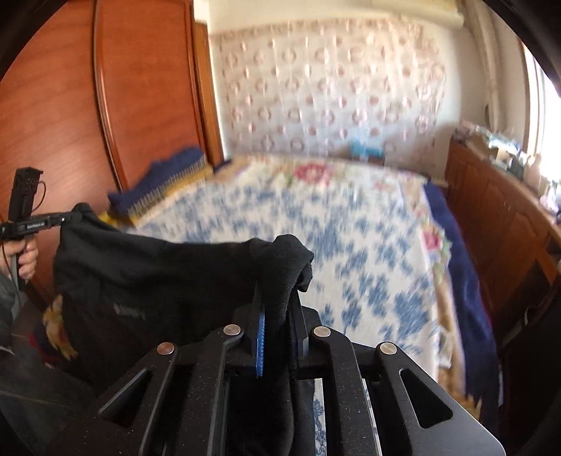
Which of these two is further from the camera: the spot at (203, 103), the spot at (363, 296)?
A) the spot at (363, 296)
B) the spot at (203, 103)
B) the spot at (203, 103)
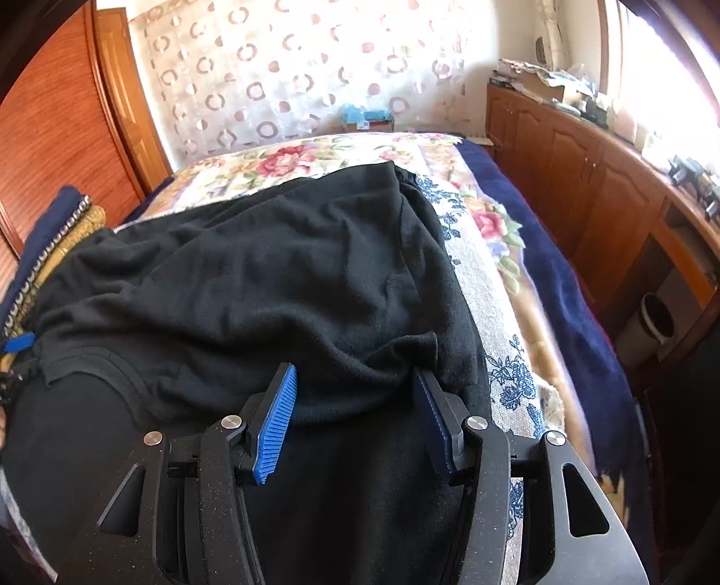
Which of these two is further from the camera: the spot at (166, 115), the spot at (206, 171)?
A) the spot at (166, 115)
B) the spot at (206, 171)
A) the spot at (166, 115)
